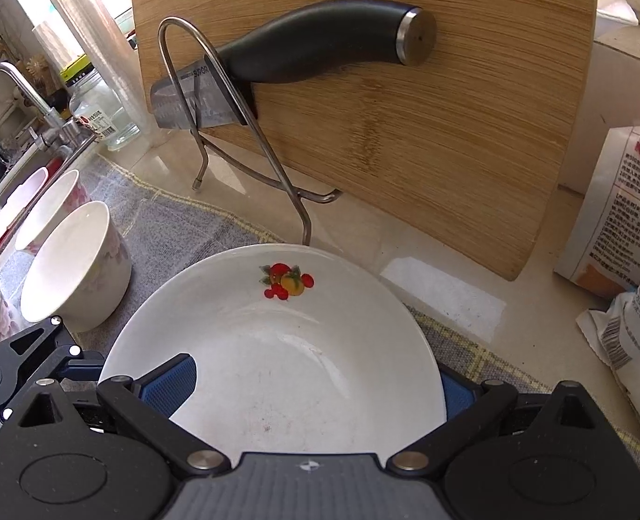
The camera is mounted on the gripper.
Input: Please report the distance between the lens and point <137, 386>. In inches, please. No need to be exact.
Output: 4 inches.
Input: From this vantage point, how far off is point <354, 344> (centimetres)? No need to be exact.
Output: Point <354, 344> sits about 16 centimetres away.
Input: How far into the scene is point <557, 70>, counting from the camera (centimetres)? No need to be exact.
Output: Looks like 7 centimetres.
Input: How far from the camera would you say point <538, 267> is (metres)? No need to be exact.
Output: Close to 0.16 metres.
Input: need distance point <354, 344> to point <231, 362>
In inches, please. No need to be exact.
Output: About 3 inches, straight-line.
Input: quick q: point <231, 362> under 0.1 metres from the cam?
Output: No
